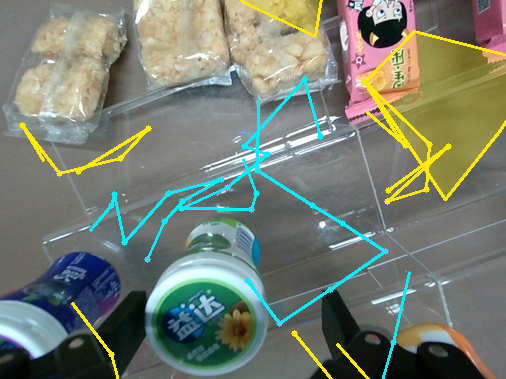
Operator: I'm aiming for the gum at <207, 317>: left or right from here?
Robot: left
